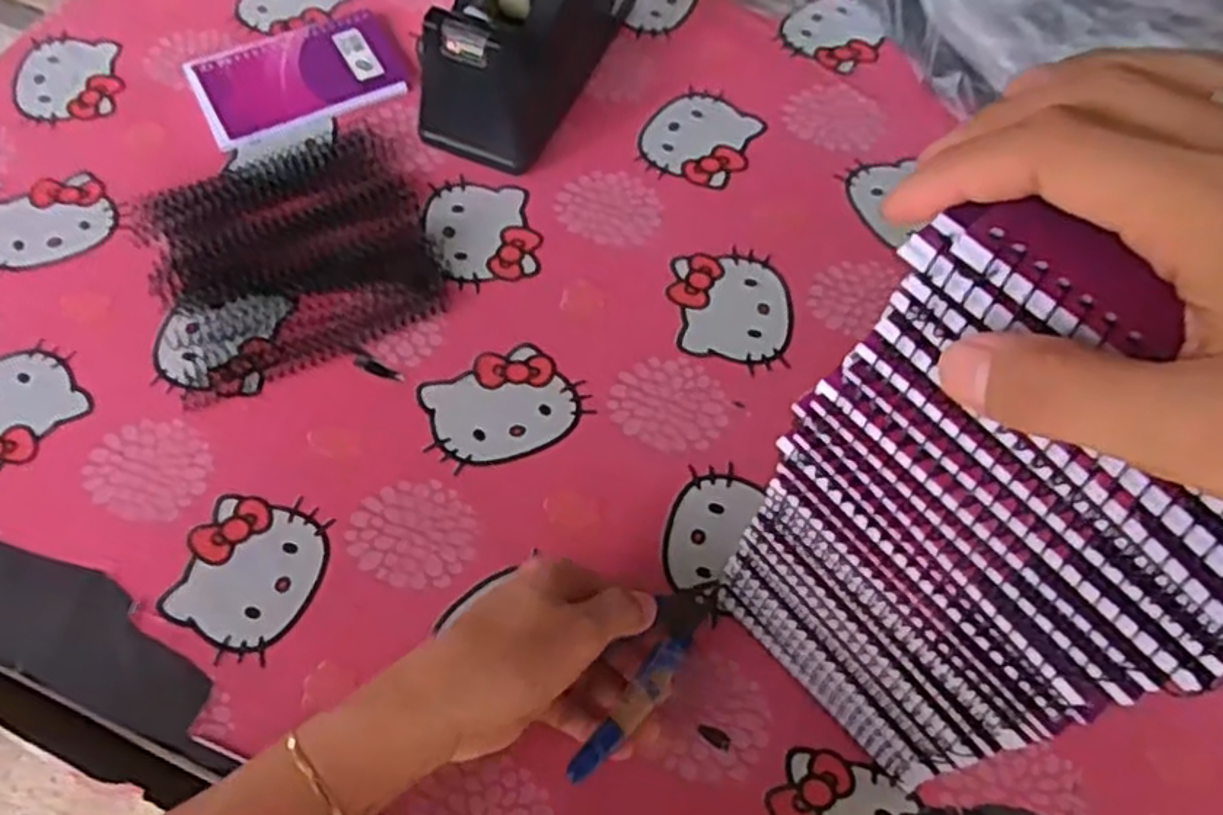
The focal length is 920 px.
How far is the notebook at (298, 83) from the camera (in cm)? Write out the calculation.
Edge pixels: (203, 116), (403, 49)
Actual span ~ 14.2 cm
Span in the image = sqrt((403 - 203)**2 + (116 - 49)**2) = 211 px
Distance from the camera = focal length * actual span / span in the image = 920 * 14.2 / 211 = 61.9 cm
